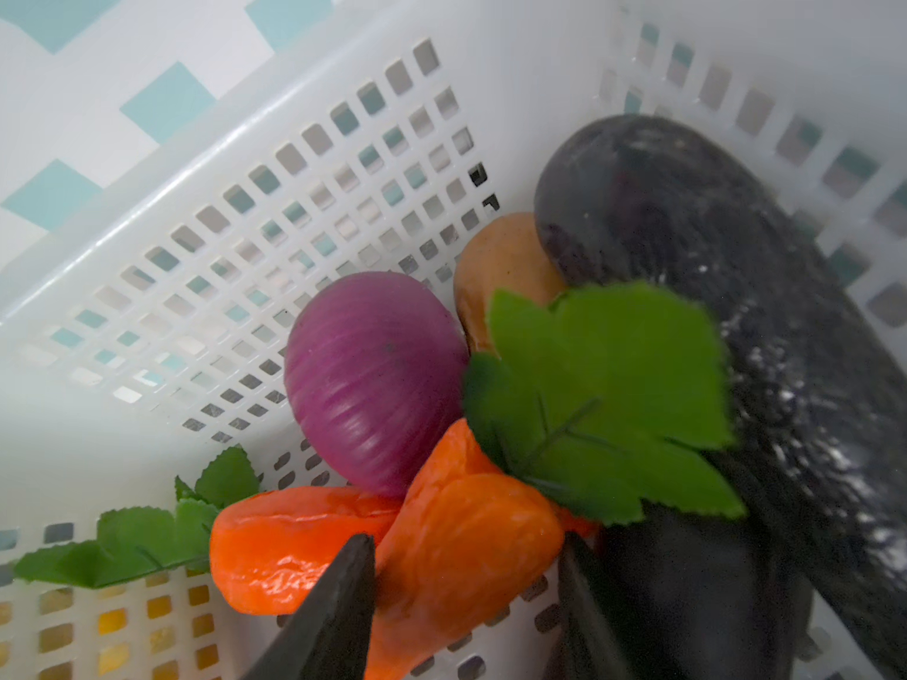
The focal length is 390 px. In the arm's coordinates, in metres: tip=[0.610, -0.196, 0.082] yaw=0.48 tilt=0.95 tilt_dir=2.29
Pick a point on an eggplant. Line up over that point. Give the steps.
Eggplant: at (841, 467)
Where the gripper would land: (461, 561)
Offset right in the image ≈ 0.070 m
Offset up in the image ≈ 0.014 m
Image right, in the arm's axes = (cos(yaw), sin(yaw)) = (cos(0.48), sin(0.48)) = (0.887, 0.462)
Image up, in the arm's axes = (-sin(yaw), cos(yaw)) = (-0.462, 0.887)
Move = offset right * image right + offset up * image up = 0.070 * (0.887, 0.462) + 0.014 * (-0.462, 0.887) = (0.056, 0.045) m
Target = tip + move = (0.610, -0.196) + (0.056, 0.045) = (0.666, -0.151) m
Distance to move = sqrt(0.056^2 + 0.045^2) = 0.072 m
Lined up to begin with (within 0.02 m)? 0.072 >= 0.02, so no
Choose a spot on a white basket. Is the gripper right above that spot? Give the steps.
White basket: at (83, 387)
Where the gripper would land: (461, 561)
Offset right in the image ≈ -0.139 m
Offset up in the image ≈ 0.051 m
Image right, in the arm's axes = (cos(yaw), sin(yaw)) = (cos(0.48), sin(0.48)) = (0.887, 0.462)
Image up, in the arm's axes = (-sin(yaw), cos(yaw)) = (-0.462, 0.887)
Move = offset right * image right + offset up * image up = -0.139 * (0.887, 0.462) + 0.051 * (-0.462, 0.887) = (-0.147, -0.019) m
Target = tip + move = (0.610, -0.196) + (-0.147, -0.019) = (0.463, -0.215) m
Distance to move = sqrt((-0.147)^2 + (-0.019)^2) = 0.148 m
Lined up (within 0.02 m)? 0.148 >= 0.02, so no
